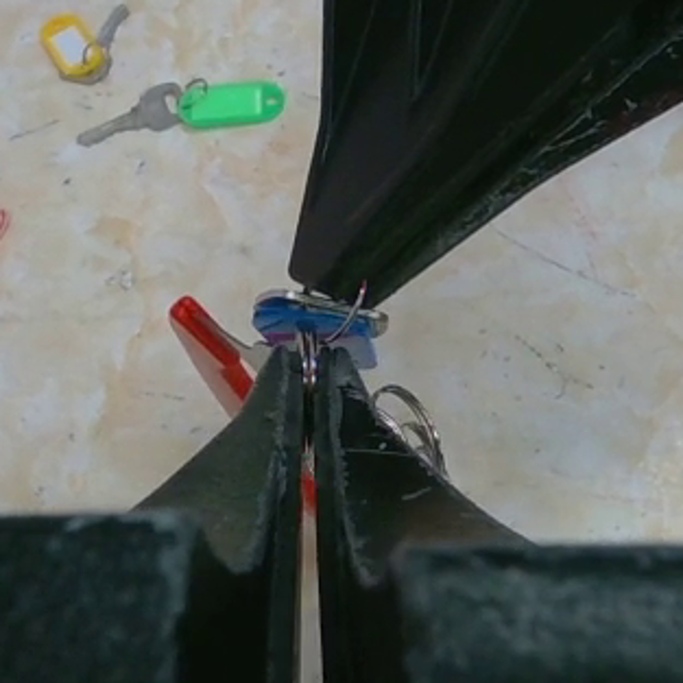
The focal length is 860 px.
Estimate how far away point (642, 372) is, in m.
0.297
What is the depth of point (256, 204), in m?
0.359
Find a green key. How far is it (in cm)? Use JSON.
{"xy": [241, 103], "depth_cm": 38.4}
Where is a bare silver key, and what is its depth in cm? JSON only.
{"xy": [153, 114], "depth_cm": 39.1}
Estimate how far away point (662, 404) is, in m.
0.290
